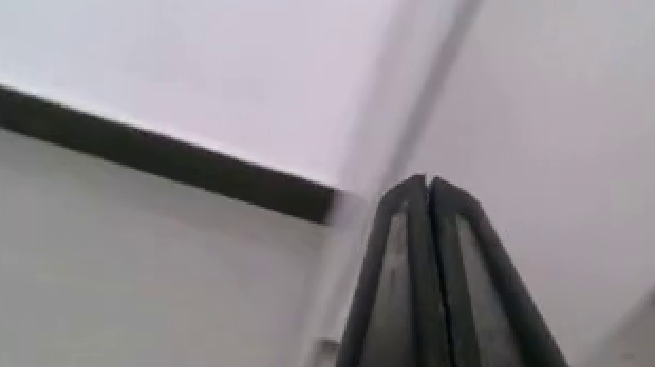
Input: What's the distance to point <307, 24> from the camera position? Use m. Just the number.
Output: 0.718
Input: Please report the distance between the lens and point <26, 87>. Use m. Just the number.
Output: 0.825
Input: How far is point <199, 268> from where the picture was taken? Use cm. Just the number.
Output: 82.6
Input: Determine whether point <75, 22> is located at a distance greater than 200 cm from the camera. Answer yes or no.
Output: no
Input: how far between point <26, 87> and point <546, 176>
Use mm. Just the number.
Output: 623
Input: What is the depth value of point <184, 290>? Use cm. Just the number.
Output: 80.7
